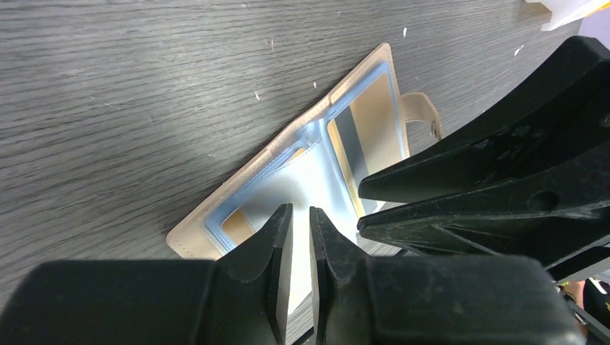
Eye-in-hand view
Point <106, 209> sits 10.9 centimeters from the camera.
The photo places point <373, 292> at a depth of 3.4 centimeters.
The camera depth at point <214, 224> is 13.8 centimeters.
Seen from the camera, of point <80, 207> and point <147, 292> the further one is point <80, 207>.
